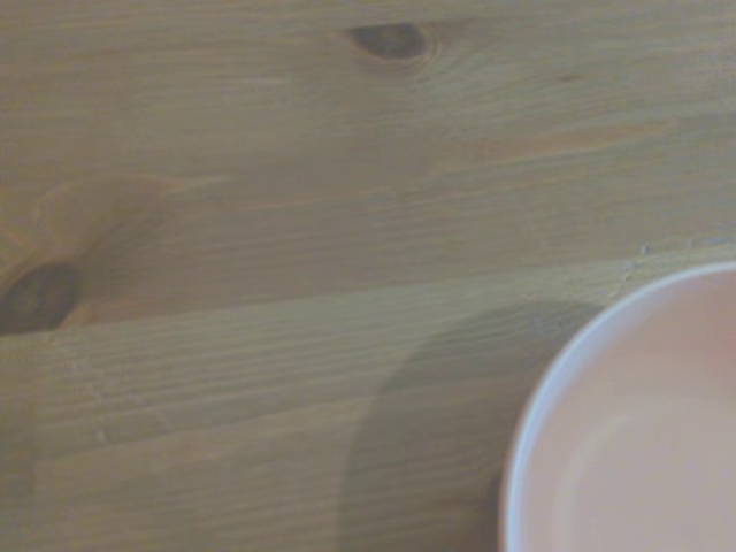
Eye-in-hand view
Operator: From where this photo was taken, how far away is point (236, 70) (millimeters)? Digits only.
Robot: 243
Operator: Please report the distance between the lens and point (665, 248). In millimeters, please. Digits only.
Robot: 231
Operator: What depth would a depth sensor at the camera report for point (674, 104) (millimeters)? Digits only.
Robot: 246
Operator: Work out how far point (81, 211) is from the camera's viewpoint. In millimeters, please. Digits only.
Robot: 225
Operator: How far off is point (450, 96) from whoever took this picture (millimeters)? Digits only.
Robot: 244
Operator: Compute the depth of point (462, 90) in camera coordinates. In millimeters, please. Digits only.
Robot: 245
